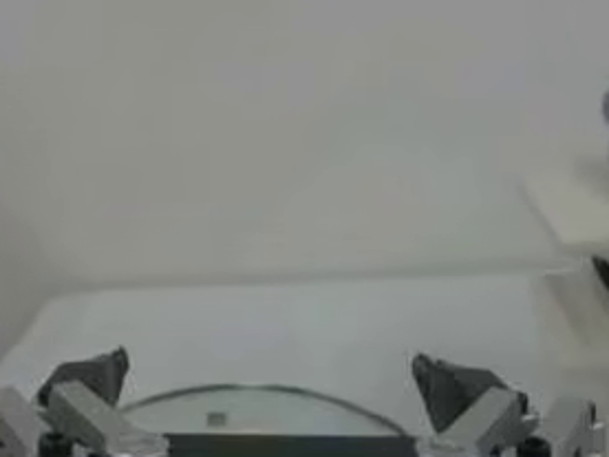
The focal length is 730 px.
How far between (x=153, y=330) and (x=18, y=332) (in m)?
0.20

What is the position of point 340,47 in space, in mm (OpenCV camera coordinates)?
(29, -153, 609)

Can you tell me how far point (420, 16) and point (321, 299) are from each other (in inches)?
9.91

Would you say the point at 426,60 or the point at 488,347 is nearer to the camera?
the point at 488,347

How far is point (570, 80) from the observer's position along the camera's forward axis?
610mm

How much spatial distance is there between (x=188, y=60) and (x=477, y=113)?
252mm

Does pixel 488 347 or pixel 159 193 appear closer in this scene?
pixel 488 347

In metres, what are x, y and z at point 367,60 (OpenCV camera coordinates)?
(0.052, -0.142, 0.613)

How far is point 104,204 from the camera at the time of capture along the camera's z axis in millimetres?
672

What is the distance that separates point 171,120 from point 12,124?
0.15 metres

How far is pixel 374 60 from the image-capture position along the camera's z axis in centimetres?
61.3

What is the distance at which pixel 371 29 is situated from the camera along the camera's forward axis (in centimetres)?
60.3

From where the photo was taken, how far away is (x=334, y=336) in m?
0.59

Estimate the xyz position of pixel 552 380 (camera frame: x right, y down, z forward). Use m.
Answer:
(0.169, 0.103, 0.518)

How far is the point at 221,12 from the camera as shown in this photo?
23.76 inches

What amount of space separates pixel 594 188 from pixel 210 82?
0.39 metres

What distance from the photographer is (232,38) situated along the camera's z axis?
24.06 inches

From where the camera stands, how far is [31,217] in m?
0.68

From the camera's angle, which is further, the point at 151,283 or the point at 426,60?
the point at 151,283

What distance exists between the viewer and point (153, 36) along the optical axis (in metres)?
0.61

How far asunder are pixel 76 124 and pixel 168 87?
0.10 meters

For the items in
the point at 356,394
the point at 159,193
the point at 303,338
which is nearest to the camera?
the point at 356,394

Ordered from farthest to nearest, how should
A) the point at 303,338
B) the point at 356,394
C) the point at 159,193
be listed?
the point at 159,193 → the point at 303,338 → the point at 356,394
